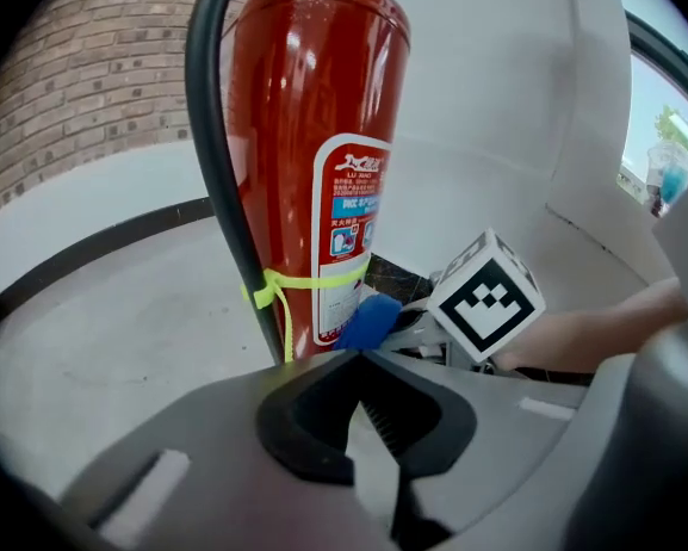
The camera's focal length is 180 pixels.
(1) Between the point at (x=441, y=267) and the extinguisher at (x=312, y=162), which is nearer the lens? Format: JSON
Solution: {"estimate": "extinguisher at (x=312, y=162)"}
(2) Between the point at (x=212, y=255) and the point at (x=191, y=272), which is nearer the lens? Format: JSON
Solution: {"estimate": "point at (x=191, y=272)"}
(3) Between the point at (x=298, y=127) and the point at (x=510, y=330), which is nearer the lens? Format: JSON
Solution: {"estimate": "point at (x=298, y=127)"}
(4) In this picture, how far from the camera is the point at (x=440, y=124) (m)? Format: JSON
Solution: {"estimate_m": 0.214}
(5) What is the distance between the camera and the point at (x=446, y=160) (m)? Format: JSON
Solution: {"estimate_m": 0.233}
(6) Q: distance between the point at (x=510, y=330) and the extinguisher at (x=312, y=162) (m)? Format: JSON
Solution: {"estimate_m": 0.163}
